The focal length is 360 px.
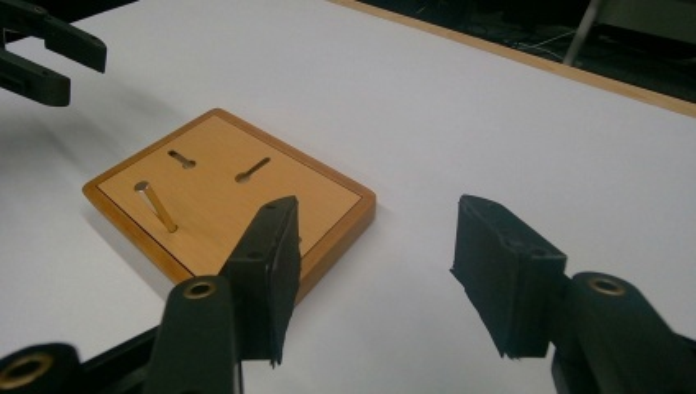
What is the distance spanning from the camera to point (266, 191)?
0.240m

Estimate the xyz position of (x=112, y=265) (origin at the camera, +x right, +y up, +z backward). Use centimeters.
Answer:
(-15.1, -4.4, -22.8)

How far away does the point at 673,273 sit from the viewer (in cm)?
22.1

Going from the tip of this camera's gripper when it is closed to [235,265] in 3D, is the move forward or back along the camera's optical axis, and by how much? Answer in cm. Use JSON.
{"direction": "back", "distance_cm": 4.2}

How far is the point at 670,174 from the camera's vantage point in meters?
0.273

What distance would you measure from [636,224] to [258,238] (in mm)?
275

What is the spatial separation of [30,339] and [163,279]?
0.236 feet

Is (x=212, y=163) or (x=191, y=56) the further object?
(x=191, y=56)

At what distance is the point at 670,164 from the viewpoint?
0.279 meters

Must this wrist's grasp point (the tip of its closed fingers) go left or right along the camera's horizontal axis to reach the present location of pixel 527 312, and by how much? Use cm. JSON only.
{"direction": "right", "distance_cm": 2.8}

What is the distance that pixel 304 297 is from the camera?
0.697ft

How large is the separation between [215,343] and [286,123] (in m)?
0.282

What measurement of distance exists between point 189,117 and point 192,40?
15.5 cm

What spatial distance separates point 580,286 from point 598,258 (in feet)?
0.661

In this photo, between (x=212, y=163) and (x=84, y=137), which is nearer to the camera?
(x=212, y=163)

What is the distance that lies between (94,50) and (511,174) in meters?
0.326

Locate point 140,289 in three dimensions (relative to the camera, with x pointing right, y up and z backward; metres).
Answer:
(-0.126, -0.057, -0.216)

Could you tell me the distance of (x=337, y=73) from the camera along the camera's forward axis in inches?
14.73

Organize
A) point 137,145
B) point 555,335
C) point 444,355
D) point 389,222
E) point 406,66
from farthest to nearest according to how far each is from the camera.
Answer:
point 406,66 > point 137,145 > point 389,222 > point 444,355 > point 555,335

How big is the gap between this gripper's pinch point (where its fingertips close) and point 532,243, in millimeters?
48

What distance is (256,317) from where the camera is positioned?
72 mm

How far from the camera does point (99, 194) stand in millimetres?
241

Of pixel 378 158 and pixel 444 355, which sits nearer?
pixel 444 355

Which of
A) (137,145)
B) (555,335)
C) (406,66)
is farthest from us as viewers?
(406,66)

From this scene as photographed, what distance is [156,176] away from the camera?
0.821 ft

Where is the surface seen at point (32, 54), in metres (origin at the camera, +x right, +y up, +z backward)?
(-0.356, 0.160, -0.401)

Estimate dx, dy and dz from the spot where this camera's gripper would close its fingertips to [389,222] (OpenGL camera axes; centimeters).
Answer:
(2.1, -1.1, -13.6)
